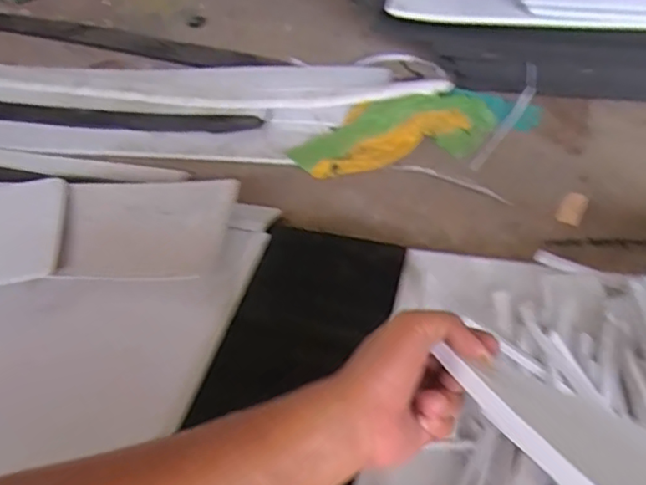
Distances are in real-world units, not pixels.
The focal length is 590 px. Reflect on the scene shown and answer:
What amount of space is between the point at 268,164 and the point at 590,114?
650 mm

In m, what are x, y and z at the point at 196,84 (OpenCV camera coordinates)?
(-0.271, -0.341, 1.279)

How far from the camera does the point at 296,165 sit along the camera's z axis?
1.155 m

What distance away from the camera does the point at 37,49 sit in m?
1.480

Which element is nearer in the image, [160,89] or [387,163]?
[387,163]

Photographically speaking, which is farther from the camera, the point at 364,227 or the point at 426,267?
the point at 364,227

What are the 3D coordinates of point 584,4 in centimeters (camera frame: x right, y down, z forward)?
(46.9, -42.7, 106.7)

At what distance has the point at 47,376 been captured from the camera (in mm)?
800

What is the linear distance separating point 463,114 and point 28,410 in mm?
906

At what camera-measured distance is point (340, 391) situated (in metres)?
0.375

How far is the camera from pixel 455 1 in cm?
112.9

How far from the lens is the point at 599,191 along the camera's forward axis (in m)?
1.065

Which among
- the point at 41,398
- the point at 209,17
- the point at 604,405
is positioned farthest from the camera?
the point at 209,17

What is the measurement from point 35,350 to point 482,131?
865 mm

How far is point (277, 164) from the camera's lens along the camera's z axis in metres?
1.182

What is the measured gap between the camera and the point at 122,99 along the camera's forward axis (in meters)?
1.274

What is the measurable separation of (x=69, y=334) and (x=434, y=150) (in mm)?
724

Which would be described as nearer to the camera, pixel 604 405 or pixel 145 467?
pixel 145 467

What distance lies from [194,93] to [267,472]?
3.378ft

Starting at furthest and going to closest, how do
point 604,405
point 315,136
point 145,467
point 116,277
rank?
point 315,136, point 116,277, point 604,405, point 145,467

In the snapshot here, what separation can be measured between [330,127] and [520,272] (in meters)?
0.516

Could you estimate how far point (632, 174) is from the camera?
1.085 metres

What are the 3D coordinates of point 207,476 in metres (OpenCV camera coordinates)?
(-0.065, 0.133, 0.337)
